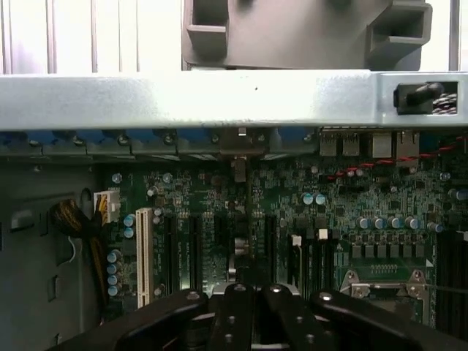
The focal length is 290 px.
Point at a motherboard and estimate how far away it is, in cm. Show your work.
Position in the image: (353, 226)
Edge pixels: (109, 248), (450, 236)
Size in the image = √((450 - 109)² + (248 - 236)²) = 341 px
Actual size ≈ 28.1 cm
Distance from the camera = focal length × actual size / size in the image = 290 × 28.1 / 341 = 23.9 cm
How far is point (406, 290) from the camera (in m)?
0.236
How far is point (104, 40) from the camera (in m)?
0.251
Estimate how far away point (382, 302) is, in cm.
23.4
